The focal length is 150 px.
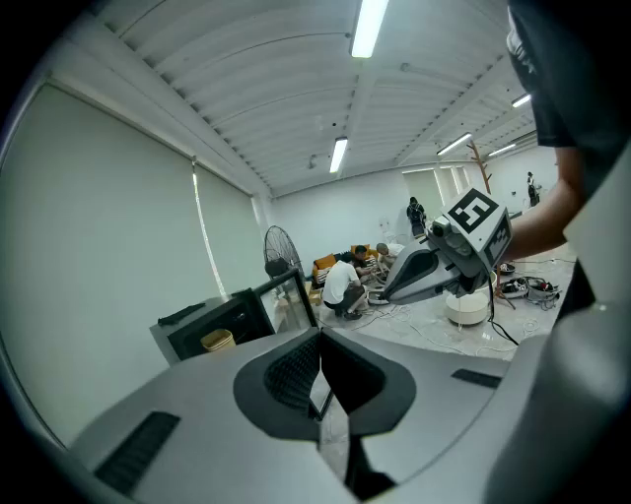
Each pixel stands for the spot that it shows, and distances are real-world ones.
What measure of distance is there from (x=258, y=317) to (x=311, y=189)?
4.01m

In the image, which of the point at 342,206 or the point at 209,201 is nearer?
the point at 209,201

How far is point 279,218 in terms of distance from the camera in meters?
4.09

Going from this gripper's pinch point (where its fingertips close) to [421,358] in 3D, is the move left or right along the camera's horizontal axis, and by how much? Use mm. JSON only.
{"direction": "right", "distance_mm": 38}

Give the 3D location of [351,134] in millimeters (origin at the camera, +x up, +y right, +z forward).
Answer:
(2037, 574, 2107)

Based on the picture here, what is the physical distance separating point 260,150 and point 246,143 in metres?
0.32

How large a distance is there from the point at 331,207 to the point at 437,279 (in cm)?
407.2

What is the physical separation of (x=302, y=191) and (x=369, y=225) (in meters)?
2.12

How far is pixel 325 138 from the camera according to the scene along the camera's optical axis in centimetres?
232.2

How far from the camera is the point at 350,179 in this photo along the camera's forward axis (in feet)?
13.02

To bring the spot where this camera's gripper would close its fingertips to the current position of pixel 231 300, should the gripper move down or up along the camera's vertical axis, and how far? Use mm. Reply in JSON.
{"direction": "down", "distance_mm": 148}

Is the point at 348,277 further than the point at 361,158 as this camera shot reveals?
No

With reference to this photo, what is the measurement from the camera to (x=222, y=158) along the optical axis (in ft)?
5.74

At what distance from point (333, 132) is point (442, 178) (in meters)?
4.37

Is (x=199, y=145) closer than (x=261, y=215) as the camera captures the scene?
Yes

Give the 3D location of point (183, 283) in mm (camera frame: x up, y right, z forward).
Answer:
(-251, -1139, 1008)

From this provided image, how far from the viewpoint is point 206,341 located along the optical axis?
20.13 inches

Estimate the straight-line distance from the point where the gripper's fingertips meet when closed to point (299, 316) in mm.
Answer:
883

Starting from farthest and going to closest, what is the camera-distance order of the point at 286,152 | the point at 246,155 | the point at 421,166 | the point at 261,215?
the point at 421,166, the point at 261,215, the point at 286,152, the point at 246,155

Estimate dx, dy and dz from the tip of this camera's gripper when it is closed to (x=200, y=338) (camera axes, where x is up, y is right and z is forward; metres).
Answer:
(-0.321, -0.525, 0.396)

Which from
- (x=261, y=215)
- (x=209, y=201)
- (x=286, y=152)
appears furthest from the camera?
(x=261, y=215)

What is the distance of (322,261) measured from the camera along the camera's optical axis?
4.02 meters

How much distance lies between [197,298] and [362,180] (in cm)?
447.9

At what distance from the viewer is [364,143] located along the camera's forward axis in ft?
8.78

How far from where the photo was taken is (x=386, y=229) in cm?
393.9

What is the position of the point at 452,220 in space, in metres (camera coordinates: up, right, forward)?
(0.046, 0.183, 0.161)

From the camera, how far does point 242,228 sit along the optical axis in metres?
2.35
